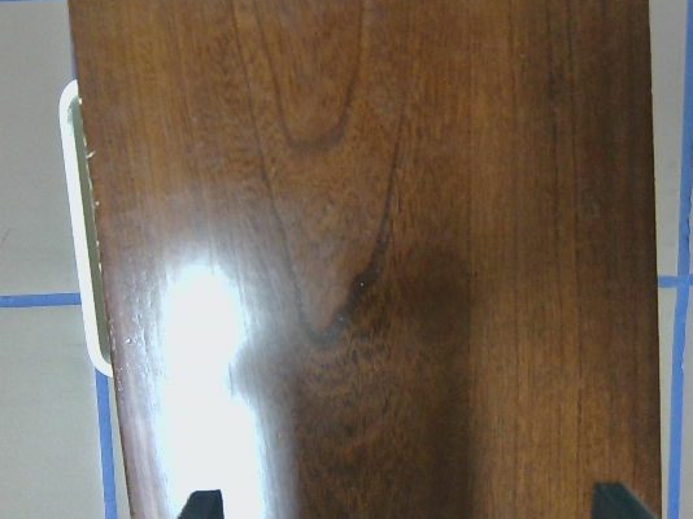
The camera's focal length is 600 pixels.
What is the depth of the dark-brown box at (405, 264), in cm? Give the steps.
Actual size ≈ 25.7 cm
Edge pixels: (105, 273), (654, 257)
Size in the image = √((654 - 105)² + (273 - 257)²) = 549 px
Depth = focal length · actual size / size in the image = 600 · 25.7 / 549 = 28.1 cm
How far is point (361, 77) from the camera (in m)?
0.273
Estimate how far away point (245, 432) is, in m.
0.289
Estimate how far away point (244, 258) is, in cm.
28.0
